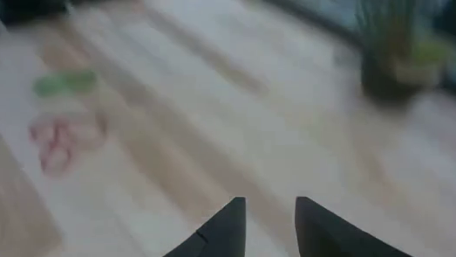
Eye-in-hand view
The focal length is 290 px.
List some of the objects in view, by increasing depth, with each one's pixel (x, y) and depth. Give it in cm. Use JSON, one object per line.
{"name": "red ring", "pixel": [49, 151], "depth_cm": 30.2}
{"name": "red scissors", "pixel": [59, 138], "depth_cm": 31.4}
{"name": "red ring", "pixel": [35, 130], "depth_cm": 31.9}
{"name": "potted green plant", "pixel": [399, 60], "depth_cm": 34.0}
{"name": "green marker", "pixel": [80, 81], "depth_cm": 37.5}

